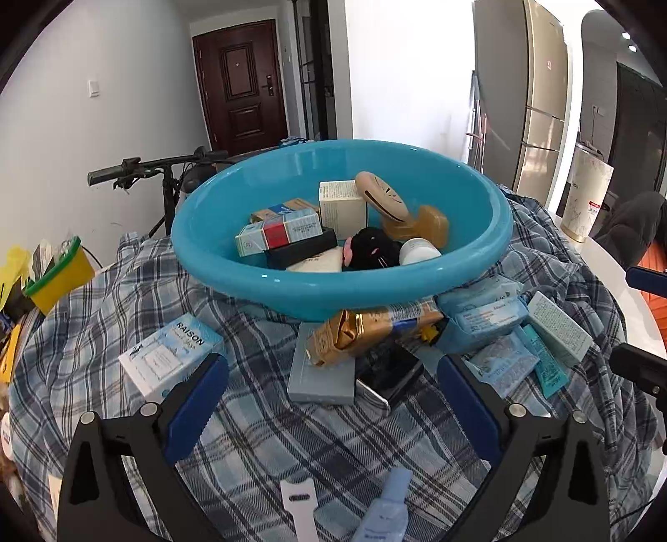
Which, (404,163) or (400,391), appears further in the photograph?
(404,163)

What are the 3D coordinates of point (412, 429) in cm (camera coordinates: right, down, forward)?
(5.6, 10.4, 15.2)

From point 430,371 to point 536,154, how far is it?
1.774 meters

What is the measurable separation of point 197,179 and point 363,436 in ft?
3.502

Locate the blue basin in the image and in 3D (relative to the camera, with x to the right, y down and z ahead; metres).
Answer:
(342, 288), at (0.005, 0.003, 0.128)

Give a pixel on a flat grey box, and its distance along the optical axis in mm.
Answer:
(321,375), 173 mm

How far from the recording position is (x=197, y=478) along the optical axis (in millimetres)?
120

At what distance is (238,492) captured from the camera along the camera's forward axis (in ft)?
0.381

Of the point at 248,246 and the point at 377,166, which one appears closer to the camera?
the point at 248,246

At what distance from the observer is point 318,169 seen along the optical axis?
1.232 ft

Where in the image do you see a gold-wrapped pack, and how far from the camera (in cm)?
[367,334], 13.1 cm

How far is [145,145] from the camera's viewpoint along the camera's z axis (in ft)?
3.732

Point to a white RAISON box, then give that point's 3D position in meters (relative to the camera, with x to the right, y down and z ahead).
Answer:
(167,355), at (-0.135, 0.060, 0.172)

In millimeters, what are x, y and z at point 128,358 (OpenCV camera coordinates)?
(-171, 64, 156)

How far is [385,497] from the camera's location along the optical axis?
0.110 meters

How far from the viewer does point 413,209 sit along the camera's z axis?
341 mm

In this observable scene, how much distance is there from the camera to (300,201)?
363 mm

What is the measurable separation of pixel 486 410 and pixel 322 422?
125mm

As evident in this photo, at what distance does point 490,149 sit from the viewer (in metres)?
1.361

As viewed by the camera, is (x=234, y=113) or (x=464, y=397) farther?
(x=234, y=113)

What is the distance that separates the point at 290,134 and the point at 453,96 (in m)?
2.753
